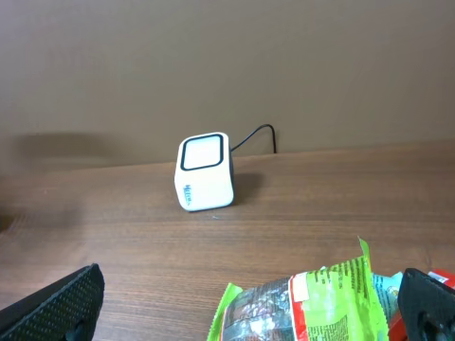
Gripper pointing at the pale green packet @ <318, 306> with under 5 cm of offset from its axis?
A) No
B) Yes
-> A
What advance is still needed to bring the fingertips level with the pale green packet @ <318, 306>?
A) 4.5 cm
B) 9.4 cm
C) 2.2 cm
-> B
